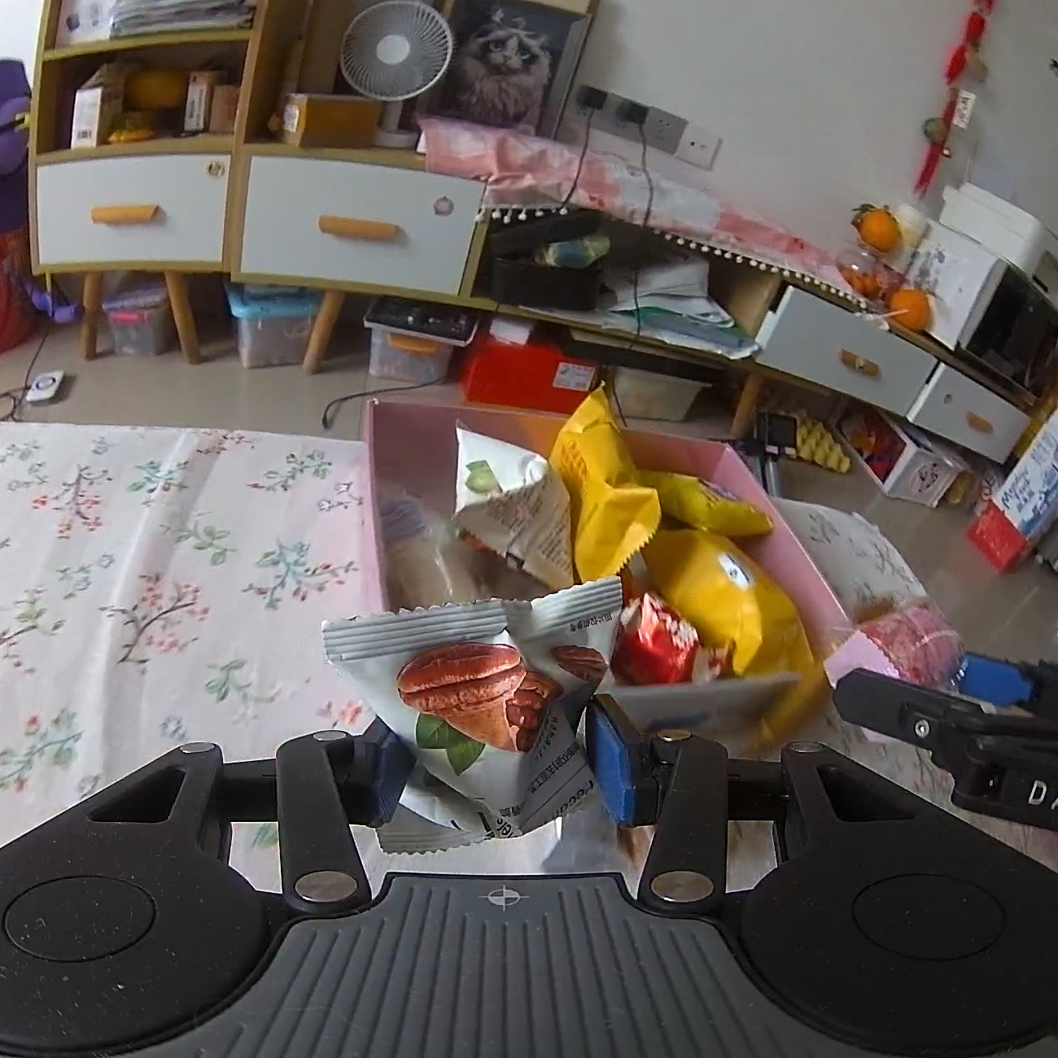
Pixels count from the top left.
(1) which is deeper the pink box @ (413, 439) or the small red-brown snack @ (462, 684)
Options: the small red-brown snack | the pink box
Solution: the pink box
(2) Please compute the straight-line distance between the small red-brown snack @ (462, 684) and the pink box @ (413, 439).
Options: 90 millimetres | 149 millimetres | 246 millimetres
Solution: 246 millimetres
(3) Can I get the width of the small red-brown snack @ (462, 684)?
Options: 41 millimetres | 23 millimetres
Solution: 23 millimetres
